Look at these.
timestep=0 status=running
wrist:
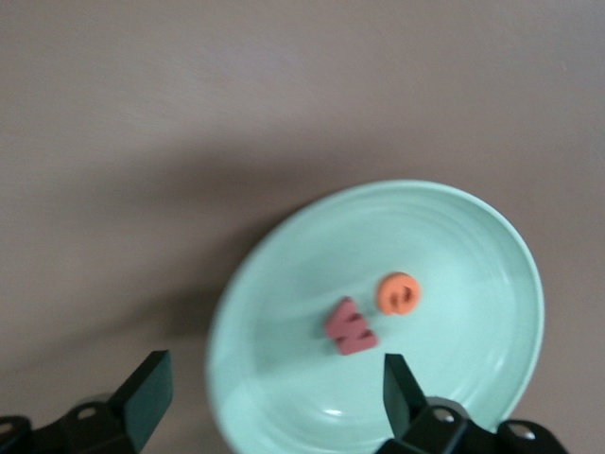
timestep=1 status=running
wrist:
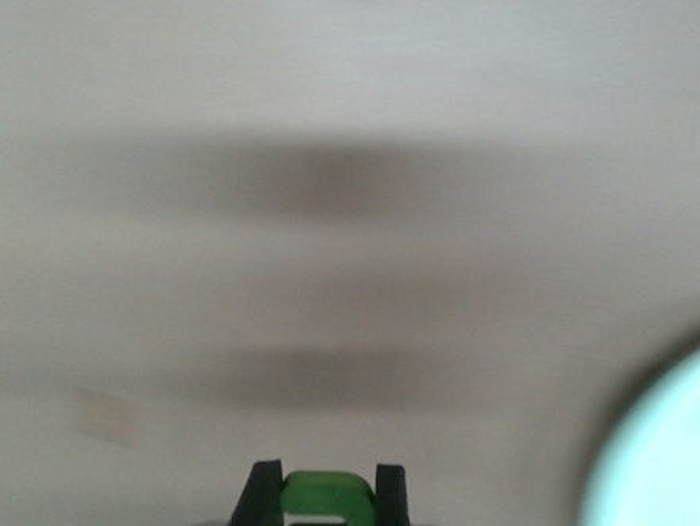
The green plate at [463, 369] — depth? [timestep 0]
roughly 0.238 metres

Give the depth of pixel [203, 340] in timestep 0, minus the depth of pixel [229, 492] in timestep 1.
-0.077 metres

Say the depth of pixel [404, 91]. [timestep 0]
roughly 0.197 metres

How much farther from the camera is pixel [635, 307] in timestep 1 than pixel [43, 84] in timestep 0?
0.087 metres

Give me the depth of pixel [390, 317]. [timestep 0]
roughly 0.224 metres

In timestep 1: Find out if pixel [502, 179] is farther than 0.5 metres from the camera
no

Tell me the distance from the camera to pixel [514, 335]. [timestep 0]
roughly 0.227 metres

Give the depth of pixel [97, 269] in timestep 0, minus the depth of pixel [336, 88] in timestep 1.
-0.050 metres

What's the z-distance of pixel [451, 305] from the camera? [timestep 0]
roughly 0.229 metres

